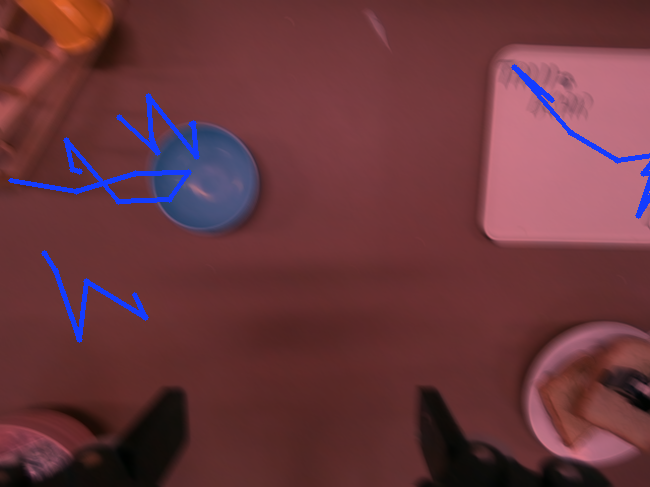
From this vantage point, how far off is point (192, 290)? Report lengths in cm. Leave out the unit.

57.0

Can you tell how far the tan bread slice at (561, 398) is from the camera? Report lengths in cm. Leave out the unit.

57.5

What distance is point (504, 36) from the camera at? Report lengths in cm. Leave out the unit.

53.1

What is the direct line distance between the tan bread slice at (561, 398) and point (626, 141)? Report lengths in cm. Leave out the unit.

38.3

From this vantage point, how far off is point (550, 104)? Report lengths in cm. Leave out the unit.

54.4

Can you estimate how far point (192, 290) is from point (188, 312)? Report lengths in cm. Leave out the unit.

3.3

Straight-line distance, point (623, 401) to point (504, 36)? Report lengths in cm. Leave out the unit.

53.4

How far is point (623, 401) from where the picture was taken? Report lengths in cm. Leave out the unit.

55.0

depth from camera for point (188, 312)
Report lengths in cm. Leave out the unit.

57.5

